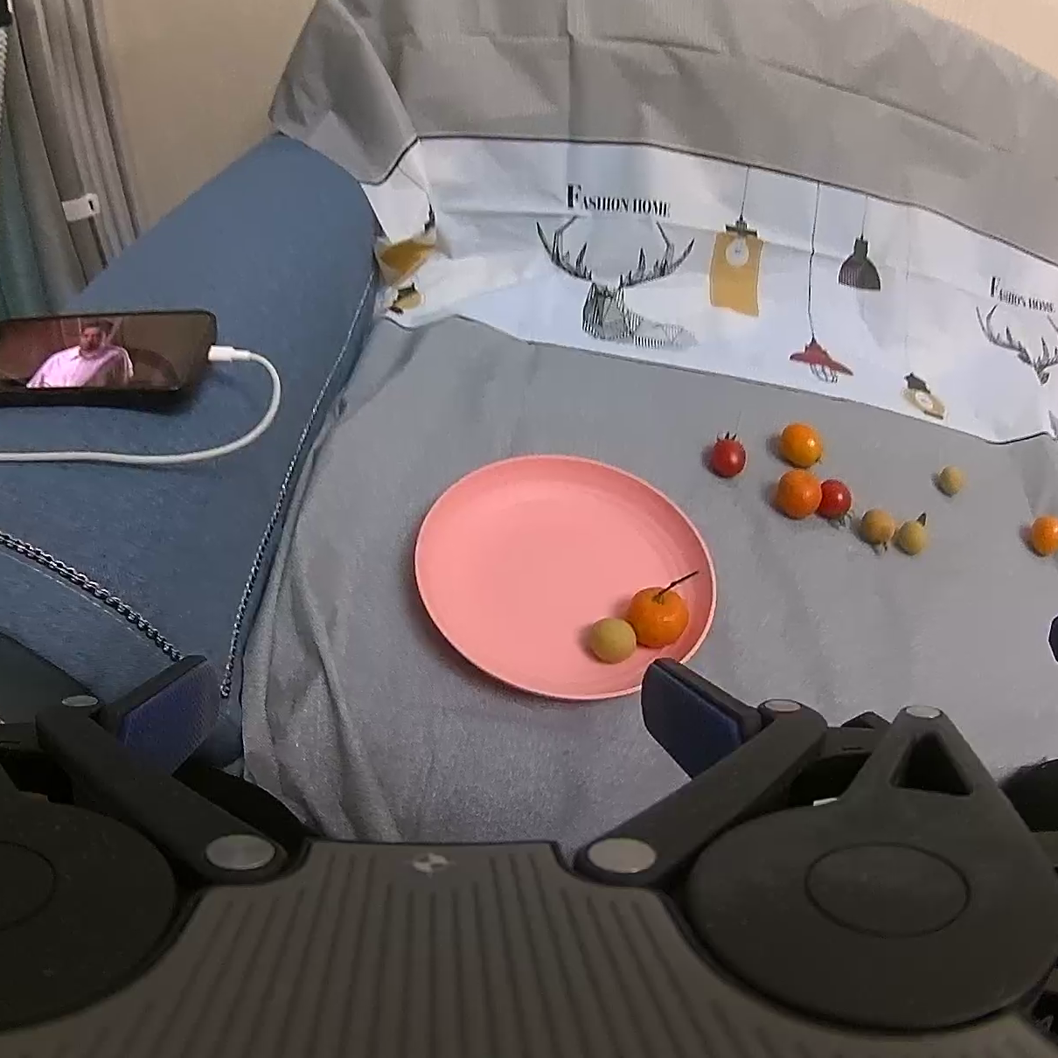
Printing this photo line by line beginning at the top, would the charging phone start printing later than the yellow-green fruit at column 609, row 637? Answer: no
If you stood in front of the camera looking at it, would the charging phone be on your right? Answer: yes
To keep a tool well away from the yellow-green fruit at column 609, row 637, on which side of the charging phone should it wait, right or left in the image? Answer: left
